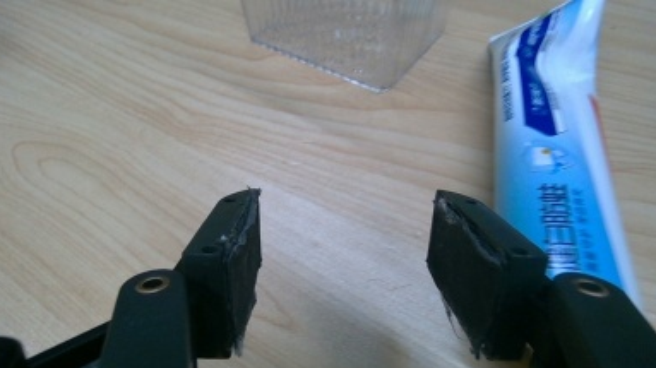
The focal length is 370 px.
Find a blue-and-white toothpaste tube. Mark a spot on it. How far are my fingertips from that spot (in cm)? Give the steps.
Where the fingertips would meet: pixel (343, 226), depth ≈ 11.2 cm
Blue-and-white toothpaste tube: pixel (554, 185), depth ≈ 12.0 cm
Forward = object depth - fingertip depth = 12.0 - 11.2 = 0.8 cm
Right of the fingertips ≈ 6.9 cm
Down from the fingertips ≈ -1.3 cm
Total distance = √(forward² + right² + down²) = √(0.8² + 6.9² + (-1.3)²) = 7.1 cm
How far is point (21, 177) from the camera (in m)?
0.180
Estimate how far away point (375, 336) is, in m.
0.130
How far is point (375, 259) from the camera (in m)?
0.146
